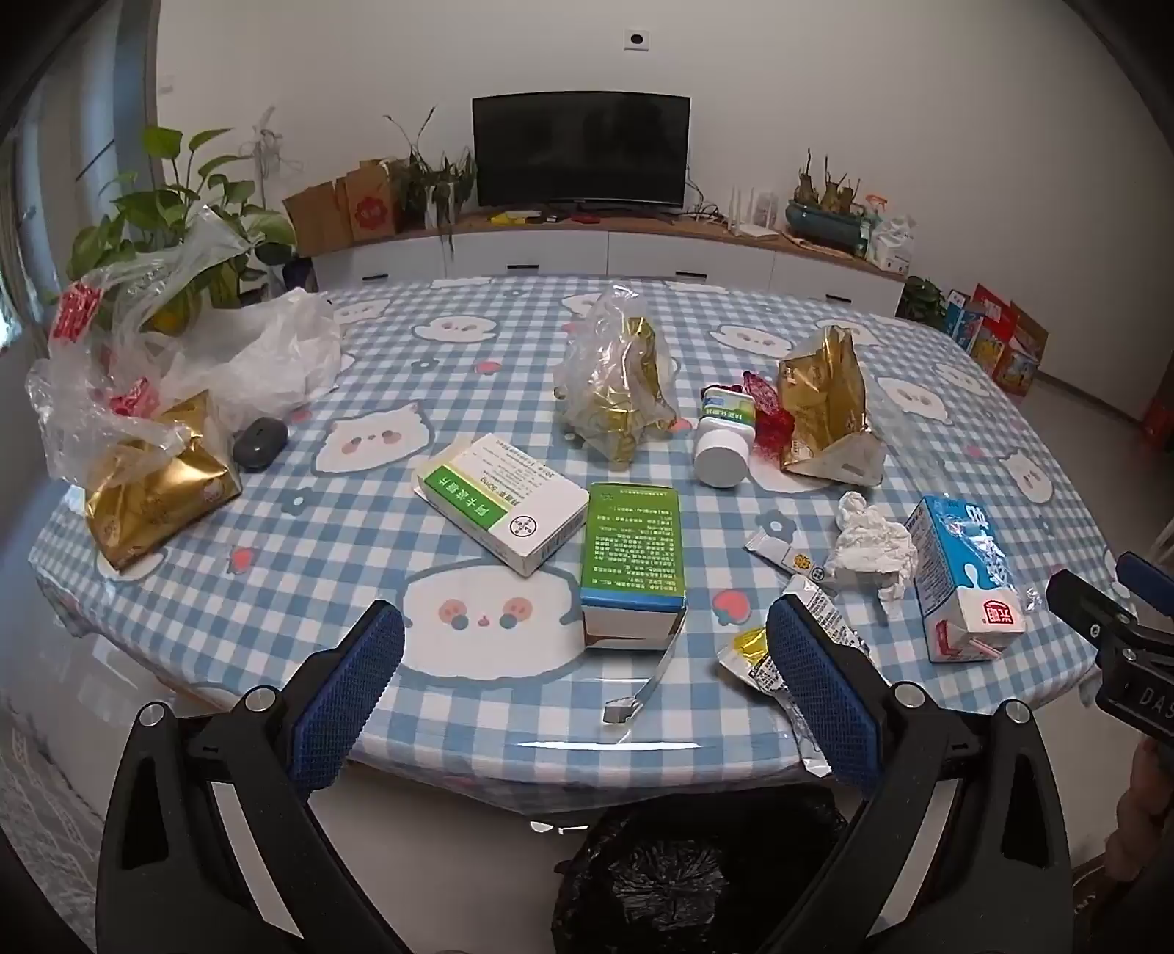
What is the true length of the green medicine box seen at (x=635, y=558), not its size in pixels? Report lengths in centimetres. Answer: 8.4 cm
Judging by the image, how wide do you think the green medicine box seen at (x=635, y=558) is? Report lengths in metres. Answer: 0.046 m
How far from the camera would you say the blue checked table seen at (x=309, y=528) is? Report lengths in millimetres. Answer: 274 mm
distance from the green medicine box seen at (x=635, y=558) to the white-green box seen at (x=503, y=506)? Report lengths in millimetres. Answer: 94 mm
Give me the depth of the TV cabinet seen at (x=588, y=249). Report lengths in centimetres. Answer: 136.0 cm
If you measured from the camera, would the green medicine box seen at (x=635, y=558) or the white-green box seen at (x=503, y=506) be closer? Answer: The green medicine box
